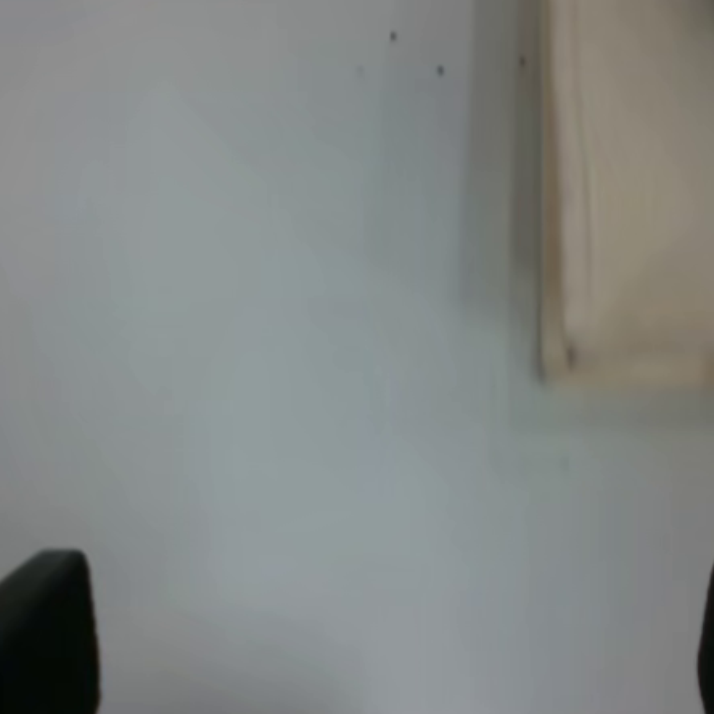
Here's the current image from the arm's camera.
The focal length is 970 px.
tcp to the bag at (700, 198) along the approach axis, how far
Give it in millimeters. -> Around 233 millimetres.
The bag at (700, 198) sits on which side of the fingers, left or right? -> Right.
